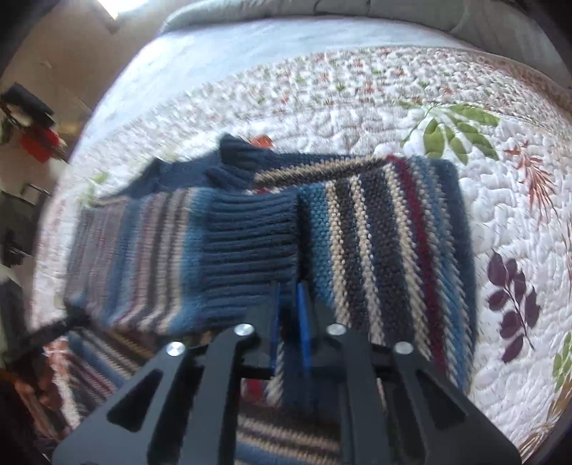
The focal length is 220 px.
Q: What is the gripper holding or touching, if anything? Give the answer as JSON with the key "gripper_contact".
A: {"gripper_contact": "striped knitted garment"}
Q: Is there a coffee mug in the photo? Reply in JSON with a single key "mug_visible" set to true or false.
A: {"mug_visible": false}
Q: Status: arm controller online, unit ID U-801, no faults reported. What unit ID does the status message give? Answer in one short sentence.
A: The unit ID is U-801.
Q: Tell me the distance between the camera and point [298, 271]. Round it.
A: 5 in.
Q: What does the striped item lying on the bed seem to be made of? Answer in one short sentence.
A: It seems to be made of knitted yarn, such as wool.
